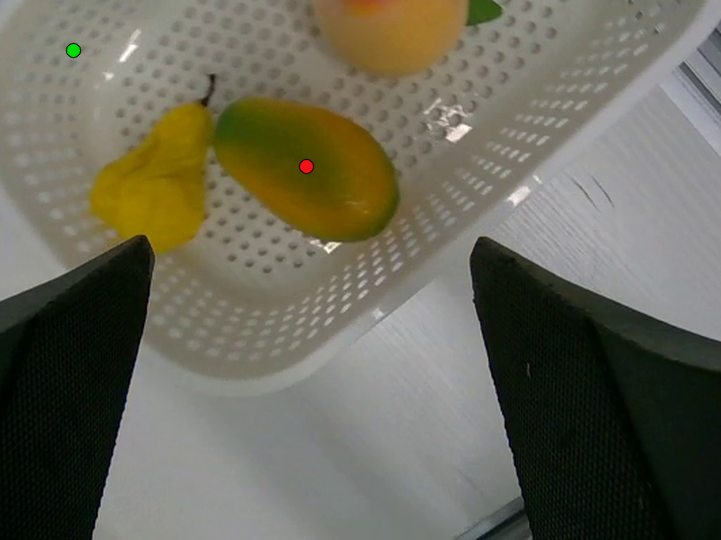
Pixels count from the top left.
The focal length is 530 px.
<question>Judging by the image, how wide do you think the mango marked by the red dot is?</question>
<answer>6.1 cm</answer>
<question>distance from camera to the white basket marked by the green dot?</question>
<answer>30.1 cm</answer>
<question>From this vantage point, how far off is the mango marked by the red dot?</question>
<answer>26.9 cm</answer>
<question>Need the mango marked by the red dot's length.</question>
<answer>10.8 cm</answer>
